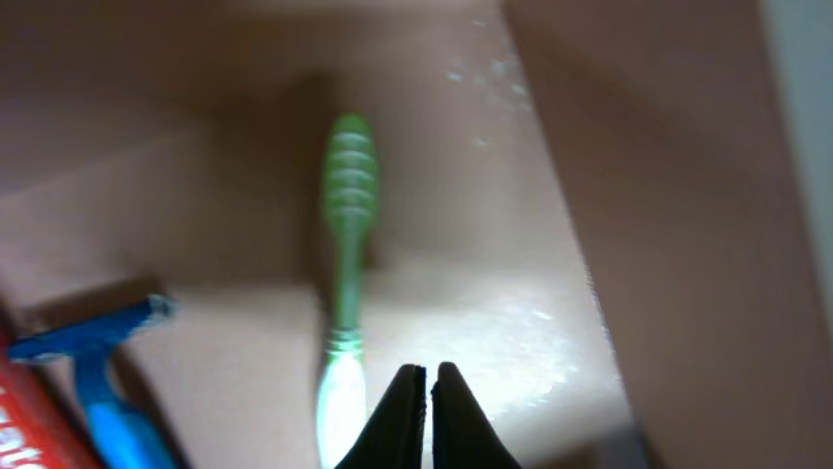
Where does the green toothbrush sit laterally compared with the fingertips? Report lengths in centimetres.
left: 1.7 centimetres
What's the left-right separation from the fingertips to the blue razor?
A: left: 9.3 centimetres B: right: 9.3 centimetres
A
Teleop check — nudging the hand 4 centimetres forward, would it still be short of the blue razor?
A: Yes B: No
B
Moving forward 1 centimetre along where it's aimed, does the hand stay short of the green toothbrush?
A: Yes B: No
A
